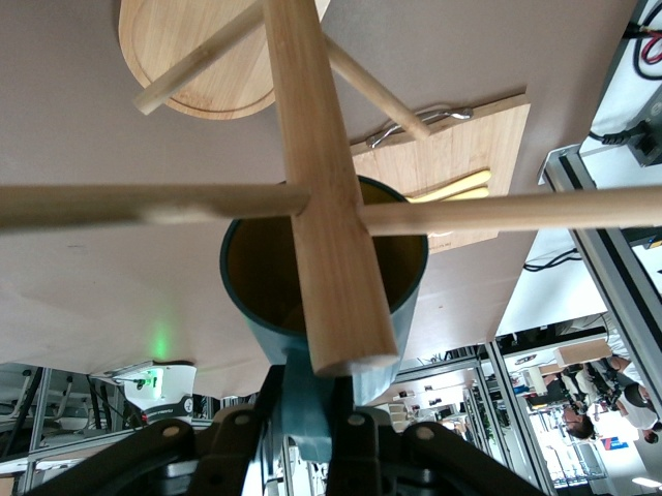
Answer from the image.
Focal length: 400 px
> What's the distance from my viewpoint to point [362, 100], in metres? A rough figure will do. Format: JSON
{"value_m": 0.41}
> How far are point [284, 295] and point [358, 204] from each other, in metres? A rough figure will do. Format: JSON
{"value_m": 0.10}
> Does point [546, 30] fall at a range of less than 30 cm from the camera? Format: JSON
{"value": false}
